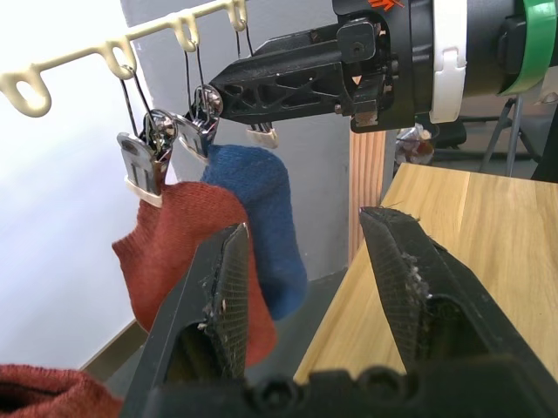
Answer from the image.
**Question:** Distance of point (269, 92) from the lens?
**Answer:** 152 millimetres.

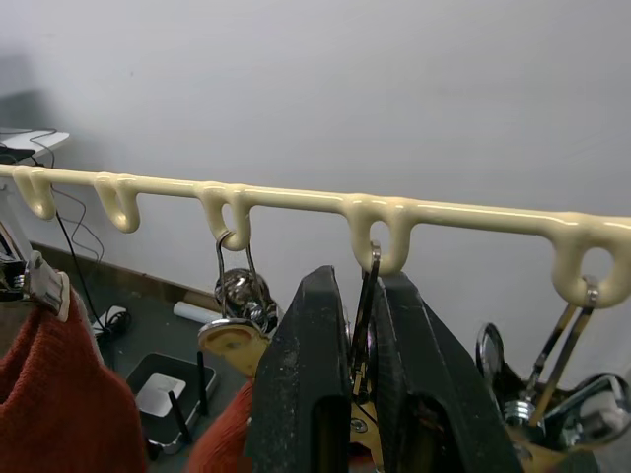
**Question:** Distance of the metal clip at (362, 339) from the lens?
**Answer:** 87 millimetres.

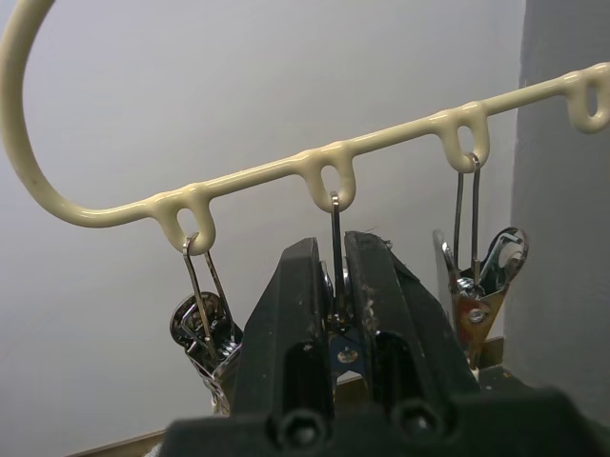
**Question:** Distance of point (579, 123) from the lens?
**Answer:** 147 millimetres.

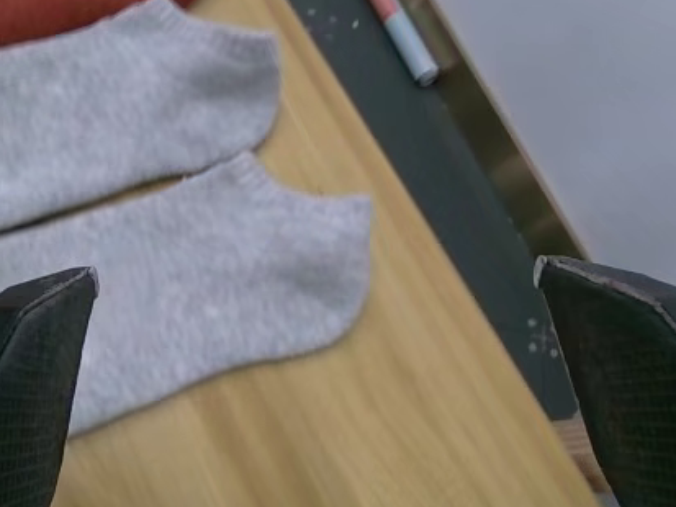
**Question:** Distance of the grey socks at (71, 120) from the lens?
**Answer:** 234 millimetres.

